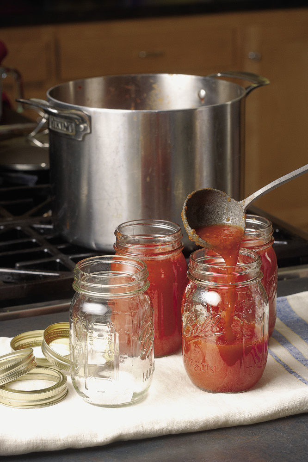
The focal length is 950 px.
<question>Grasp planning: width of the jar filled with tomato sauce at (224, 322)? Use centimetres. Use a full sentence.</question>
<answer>To grasp the jar filled with tomato sauce at (224, 322), the gripper must open about 8.2 cm.</answer>
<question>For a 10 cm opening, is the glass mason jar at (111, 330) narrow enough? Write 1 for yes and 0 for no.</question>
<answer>1</answer>
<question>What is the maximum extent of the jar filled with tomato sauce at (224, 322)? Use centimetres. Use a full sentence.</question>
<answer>The longest side of the jar filled with tomato sauce at (224, 322) is approximately 13.2 cm.</answer>
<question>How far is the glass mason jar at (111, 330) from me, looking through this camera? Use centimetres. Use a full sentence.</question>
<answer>The glass mason jar at (111, 330) has a depth from the camera of 89.9 cm.</answer>
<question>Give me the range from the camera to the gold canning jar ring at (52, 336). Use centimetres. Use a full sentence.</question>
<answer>Along the camera's viewing axis, the gold canning jar ring at (52, 336) is 96.7 cm out.</answer>
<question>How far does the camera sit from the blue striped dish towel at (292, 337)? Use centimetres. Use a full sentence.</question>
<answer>The camera is separated from the blue striped dish towel at (292, 337) by 100.3 cm.</answer>
